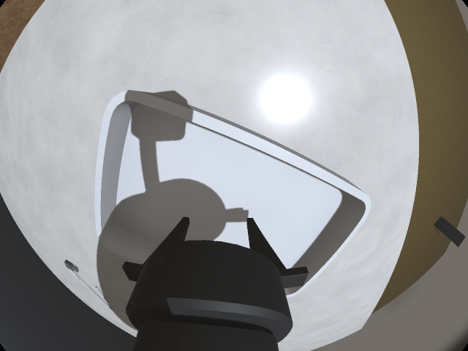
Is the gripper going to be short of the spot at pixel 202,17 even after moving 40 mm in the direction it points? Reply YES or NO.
NO
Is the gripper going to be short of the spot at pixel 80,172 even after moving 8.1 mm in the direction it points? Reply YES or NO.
YES
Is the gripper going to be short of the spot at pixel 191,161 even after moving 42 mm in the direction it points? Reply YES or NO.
NO
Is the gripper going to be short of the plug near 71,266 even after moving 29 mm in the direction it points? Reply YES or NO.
NO
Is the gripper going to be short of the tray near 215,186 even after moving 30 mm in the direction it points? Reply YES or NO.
NO
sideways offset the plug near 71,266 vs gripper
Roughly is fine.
My estimate is 0.28 m to the left.
